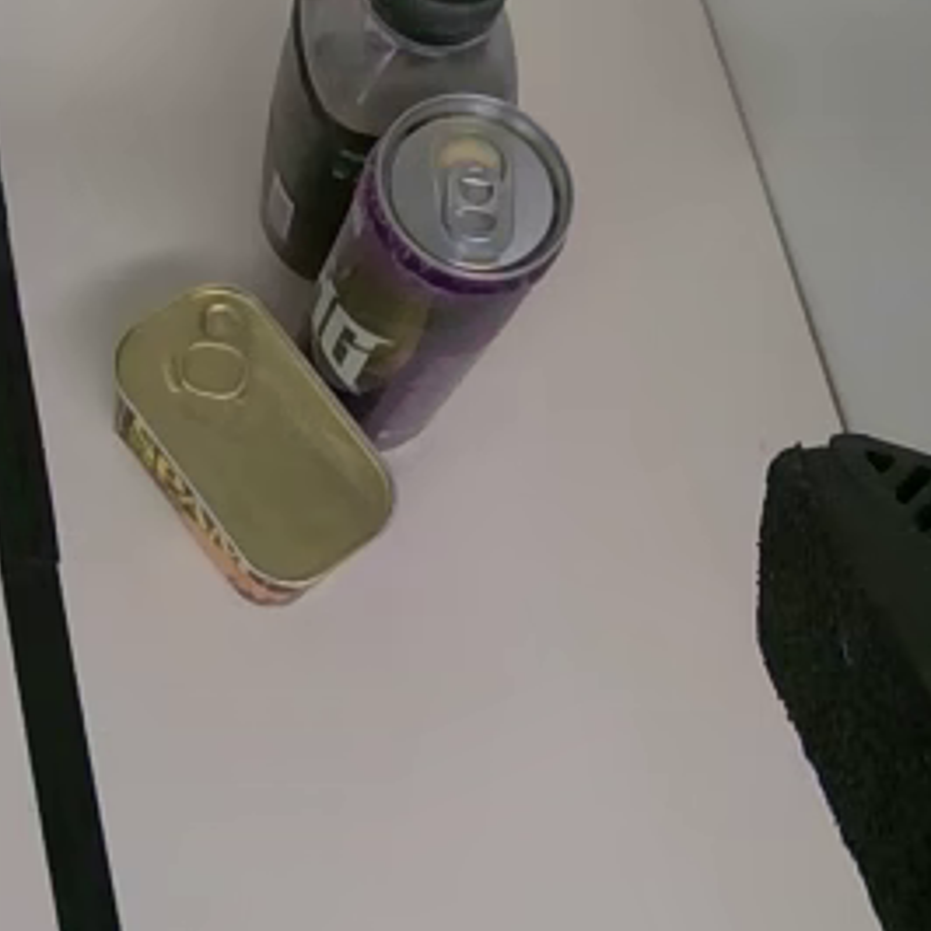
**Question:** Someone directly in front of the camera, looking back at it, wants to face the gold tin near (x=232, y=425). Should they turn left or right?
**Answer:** Right.

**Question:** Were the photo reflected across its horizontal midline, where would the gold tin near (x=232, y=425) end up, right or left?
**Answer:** Left.

